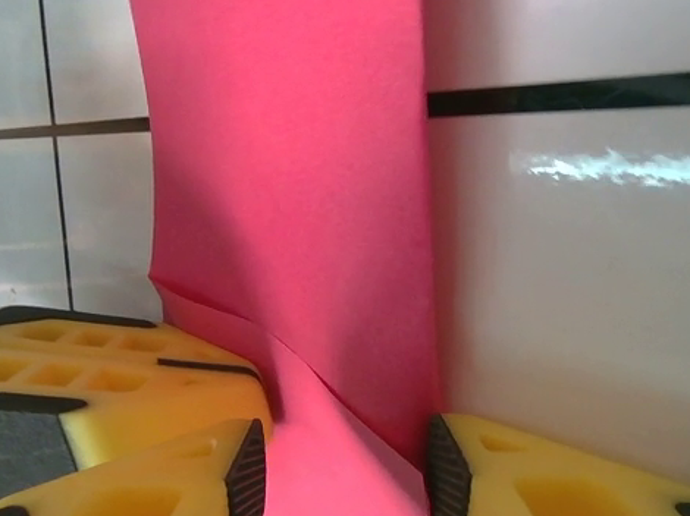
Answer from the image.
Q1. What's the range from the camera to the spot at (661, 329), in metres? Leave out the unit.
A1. 0.073

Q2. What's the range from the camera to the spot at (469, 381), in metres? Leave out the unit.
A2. 0.094

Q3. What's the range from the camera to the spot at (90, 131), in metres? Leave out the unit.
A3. 0.171

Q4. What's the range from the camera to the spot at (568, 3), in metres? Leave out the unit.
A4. 0.073

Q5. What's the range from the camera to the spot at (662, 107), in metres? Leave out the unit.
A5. 0.068

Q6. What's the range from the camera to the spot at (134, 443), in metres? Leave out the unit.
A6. 0.103

